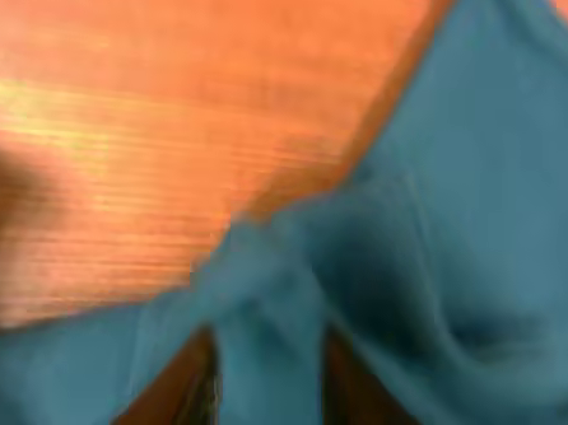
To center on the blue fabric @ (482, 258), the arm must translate right.
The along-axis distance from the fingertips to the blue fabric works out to 0.08 meters.
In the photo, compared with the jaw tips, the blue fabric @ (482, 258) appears higher.
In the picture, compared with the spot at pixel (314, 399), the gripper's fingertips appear higher.
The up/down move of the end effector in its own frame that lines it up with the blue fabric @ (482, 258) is 0.03 meters down.
